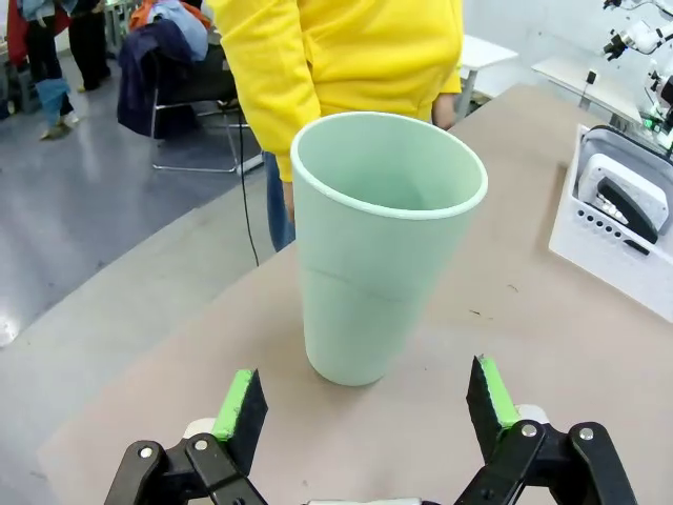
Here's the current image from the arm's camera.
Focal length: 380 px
which one closer to camera, the pale green tumbler cup located at (375, 243) or the point at (160, 101)? -> The pale green tumbler cup located at (375, 243) and the point at (160, 101) differ in depth, and the closer of them is the pale green tumbler cup located at (375, 243).
which one closer to camera, the point at (124, 285) or the point at (32, 179)? -> The point at (124, 285) and the point at (32, 179) differ in depth, and the closer of them is the point at (124, 285).
which one closer to camera, the point at (625, 435) or the point at (160, 152)? -> The point at (625, 435) and the point at (160, 152) differ in depth, and the closer of them is the point at (625, 435).
which one closer to camera, the point at (559, 33) or the point at (43, 428)? -> The point at (559, 33) and the point at (43, 428) differ in depth, and the closer of them is the point at (43, 428).
how far is it the point at (160, 101) to the pale green tumbler cup located at (375, 243) -> The Euclidean distance from the point at (160, 101) to the pale green tumbler cup located at (375, 243) measures 2.00 m.
what's the real distance the point at (160, 152) to the point at (559, 33) -> The distance of the point at (160, 152) from the point at (559, 33) is about 2.98 m.
